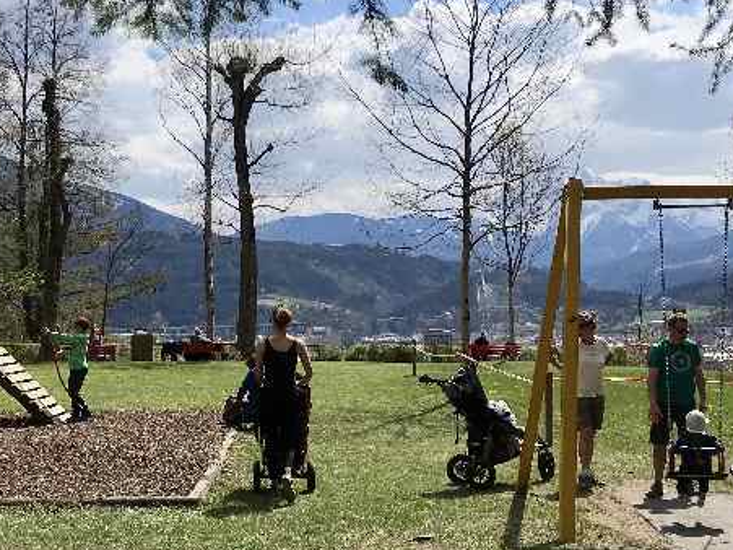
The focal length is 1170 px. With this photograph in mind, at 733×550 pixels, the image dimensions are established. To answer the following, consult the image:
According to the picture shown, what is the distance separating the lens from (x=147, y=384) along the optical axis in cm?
2493

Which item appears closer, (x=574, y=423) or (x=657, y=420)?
(x=574, y=423)

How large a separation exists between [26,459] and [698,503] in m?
7.15

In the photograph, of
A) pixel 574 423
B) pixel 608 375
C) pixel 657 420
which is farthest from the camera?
pixel 608 375

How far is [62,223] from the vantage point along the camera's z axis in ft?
131

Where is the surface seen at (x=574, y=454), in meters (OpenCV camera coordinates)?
(1.49, 1.29, 8.42)

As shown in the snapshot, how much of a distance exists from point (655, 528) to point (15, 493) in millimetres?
5516

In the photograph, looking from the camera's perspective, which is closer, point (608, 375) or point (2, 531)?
point (2, 531)

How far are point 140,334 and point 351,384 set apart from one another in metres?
12.2

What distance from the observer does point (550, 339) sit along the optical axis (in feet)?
33.7

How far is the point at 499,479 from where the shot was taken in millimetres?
11206

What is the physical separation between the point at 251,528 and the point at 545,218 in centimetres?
3640

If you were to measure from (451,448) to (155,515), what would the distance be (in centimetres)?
517

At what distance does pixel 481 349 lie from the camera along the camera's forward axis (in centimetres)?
3183

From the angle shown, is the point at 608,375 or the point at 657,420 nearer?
the point at 657,420

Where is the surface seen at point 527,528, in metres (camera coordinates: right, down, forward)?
(1.20, 1.88, 8.73)

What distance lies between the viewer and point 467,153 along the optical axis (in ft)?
102

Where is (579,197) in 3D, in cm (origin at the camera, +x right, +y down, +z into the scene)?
(161, -58, 893)

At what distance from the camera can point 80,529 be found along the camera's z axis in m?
8.73

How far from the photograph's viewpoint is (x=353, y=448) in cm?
1383

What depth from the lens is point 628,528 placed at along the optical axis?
880 cm

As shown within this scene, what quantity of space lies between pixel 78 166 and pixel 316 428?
2569 cm

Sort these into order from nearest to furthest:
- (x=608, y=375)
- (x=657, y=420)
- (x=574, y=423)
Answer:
1. (x=574, y=423)
2. (x=657, y=420)
3. (x=608, y=375)
